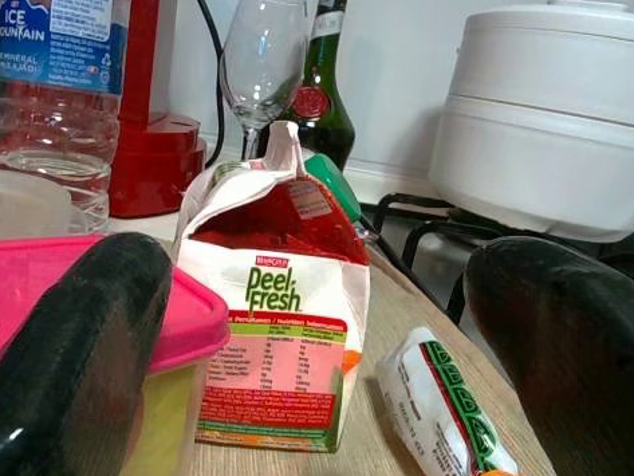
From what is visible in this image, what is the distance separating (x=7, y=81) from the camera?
0.251 m

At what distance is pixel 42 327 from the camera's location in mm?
62

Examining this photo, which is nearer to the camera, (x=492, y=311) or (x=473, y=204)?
(x=492, y=311)

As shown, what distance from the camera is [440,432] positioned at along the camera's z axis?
17.2 centimetres

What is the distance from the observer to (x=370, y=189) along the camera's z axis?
623mm

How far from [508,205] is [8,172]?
0.356 m

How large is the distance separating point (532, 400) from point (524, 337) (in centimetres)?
1.0

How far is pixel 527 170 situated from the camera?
42.6 centimetres

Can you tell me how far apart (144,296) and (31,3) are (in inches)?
8.88

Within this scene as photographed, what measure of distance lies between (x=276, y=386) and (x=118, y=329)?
111 mm

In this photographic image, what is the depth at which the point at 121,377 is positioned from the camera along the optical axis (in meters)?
0.072

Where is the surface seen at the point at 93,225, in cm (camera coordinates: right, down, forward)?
(-11.9, -0.6, 27.8)

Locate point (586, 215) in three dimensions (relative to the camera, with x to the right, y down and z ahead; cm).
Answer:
(20.4, -1.8, 42.5)

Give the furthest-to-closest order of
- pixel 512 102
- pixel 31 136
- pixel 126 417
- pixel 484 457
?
pixel 512 102
pixel 31 136
pixel 484 457
pixel 126 417

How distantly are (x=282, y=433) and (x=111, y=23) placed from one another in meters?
0.209

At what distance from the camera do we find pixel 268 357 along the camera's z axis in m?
0.173

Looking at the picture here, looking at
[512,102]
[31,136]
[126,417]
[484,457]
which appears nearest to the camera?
[126,417]

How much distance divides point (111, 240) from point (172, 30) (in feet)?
1.456

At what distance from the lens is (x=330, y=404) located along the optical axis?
0.590 feet

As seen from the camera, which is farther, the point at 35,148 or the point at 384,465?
the point at 35,148

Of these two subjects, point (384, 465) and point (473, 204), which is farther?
point (473, 204)

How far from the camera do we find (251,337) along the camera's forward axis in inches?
6.67

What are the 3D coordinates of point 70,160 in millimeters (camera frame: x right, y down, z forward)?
(-127, -40, 267)
